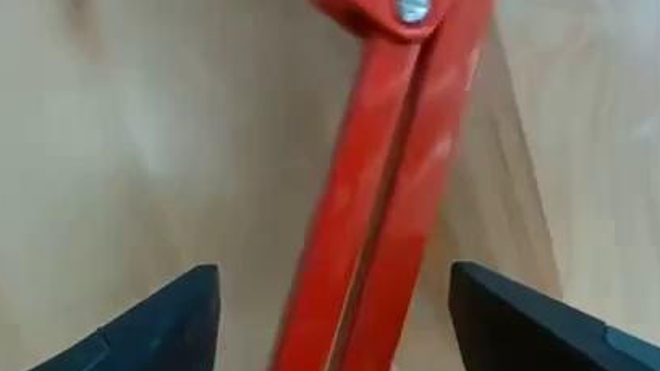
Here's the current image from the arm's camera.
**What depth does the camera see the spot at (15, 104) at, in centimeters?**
~12.7 centimeters

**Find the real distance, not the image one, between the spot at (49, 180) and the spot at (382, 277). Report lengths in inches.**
~3.5 inches

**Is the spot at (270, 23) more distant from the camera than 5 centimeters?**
yep

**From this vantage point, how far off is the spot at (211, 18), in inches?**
~5.0 inches

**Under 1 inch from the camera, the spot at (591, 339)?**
nope

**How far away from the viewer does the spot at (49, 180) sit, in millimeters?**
~129 millimeters

